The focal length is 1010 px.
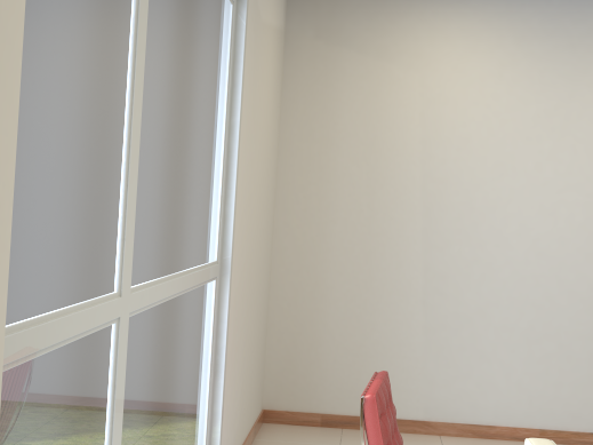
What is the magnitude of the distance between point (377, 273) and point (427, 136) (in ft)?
3.45

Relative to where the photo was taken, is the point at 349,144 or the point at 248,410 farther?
the point at 349,144

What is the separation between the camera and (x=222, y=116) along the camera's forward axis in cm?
505

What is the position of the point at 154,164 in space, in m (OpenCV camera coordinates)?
(-0.50, -0.21, 3.59)

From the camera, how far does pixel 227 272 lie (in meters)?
5.23

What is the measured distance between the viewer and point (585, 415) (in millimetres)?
7181

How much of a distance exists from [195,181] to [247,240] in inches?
57.2

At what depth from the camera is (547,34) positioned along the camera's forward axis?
7169mm

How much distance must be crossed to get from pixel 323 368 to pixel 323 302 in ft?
1.57

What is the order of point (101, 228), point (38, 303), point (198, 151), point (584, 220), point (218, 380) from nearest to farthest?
point (38, 303) → point (101, 228) → point (198, 151) → point (218, 380) → point (584, 220)

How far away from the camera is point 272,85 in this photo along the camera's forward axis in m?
6.66

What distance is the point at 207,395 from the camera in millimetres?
5149

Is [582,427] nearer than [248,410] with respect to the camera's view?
No

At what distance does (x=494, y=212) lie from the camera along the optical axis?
7214 mm

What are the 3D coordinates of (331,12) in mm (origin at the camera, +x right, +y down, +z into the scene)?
(257, -1520, 7284)

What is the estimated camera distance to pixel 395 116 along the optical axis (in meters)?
7.26

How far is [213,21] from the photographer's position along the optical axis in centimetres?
461

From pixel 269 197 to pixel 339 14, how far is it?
147 cm

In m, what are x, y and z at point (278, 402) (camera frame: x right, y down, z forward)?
(-0.13, 1.30, 7.35)

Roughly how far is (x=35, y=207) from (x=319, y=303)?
5042 millimetres

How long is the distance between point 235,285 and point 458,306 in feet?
7.63

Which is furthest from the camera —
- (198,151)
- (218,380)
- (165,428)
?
(218,380)

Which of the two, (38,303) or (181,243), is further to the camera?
(181,243)
